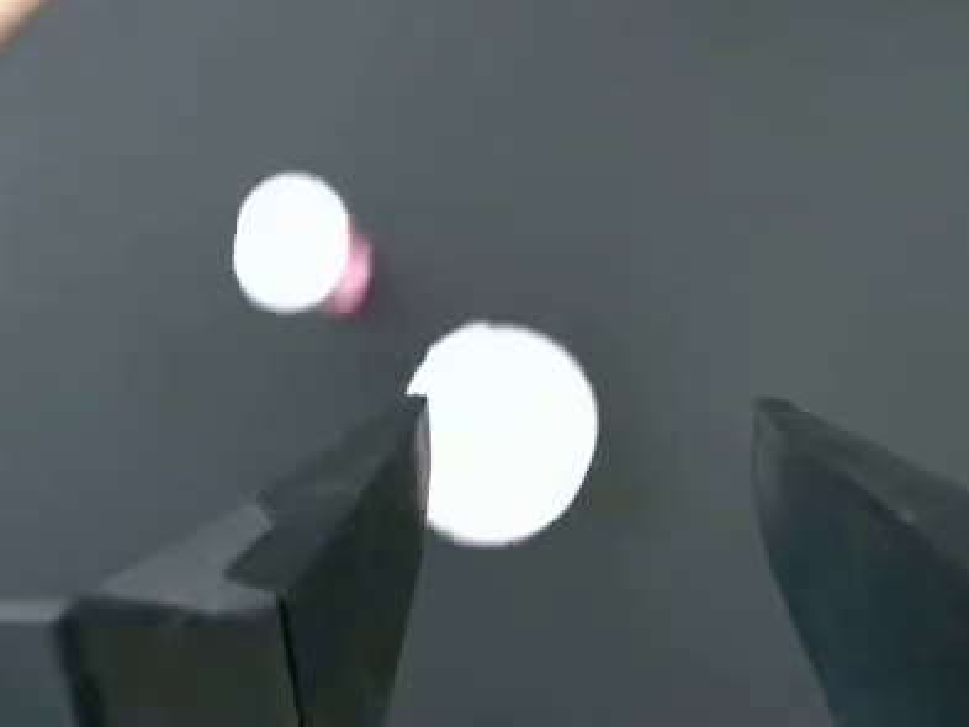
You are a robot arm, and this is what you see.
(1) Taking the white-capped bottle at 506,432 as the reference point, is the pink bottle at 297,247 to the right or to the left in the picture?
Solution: left
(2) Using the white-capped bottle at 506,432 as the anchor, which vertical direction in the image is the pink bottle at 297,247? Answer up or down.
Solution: up
